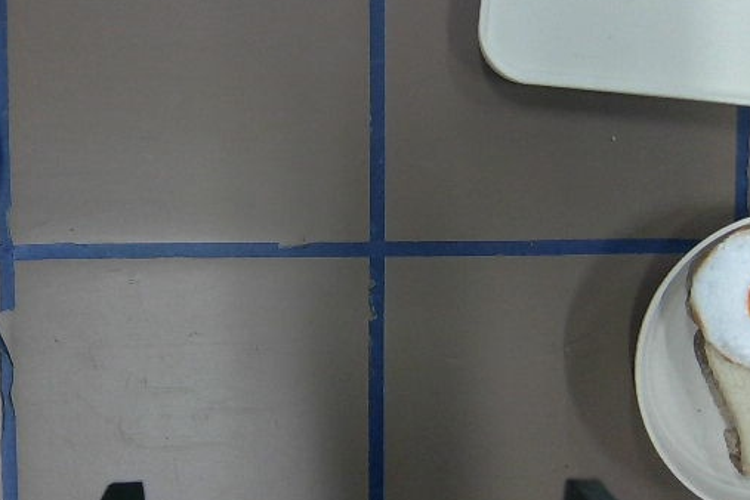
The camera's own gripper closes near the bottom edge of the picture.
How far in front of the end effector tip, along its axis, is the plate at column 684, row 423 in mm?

282 millimetres

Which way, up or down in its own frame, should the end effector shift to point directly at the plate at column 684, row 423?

down

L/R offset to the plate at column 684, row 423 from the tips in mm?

right: 240 millimetres

